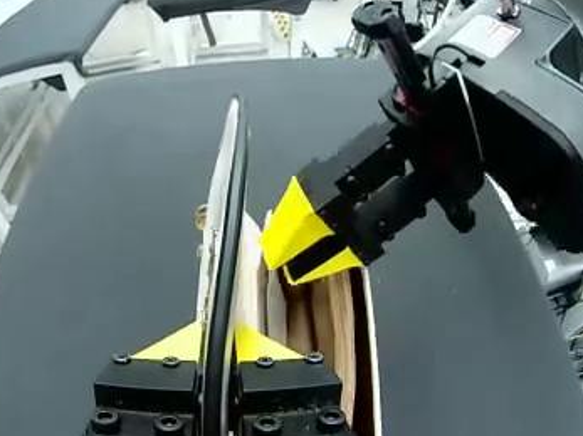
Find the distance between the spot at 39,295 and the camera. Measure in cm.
32.6 cm
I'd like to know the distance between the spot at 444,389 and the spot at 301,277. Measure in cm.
24.2 cm
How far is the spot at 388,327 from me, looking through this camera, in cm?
34.3 cm
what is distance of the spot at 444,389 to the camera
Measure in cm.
30.0 cm
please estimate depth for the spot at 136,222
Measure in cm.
40.8 cm
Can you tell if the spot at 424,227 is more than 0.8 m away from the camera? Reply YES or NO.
NO
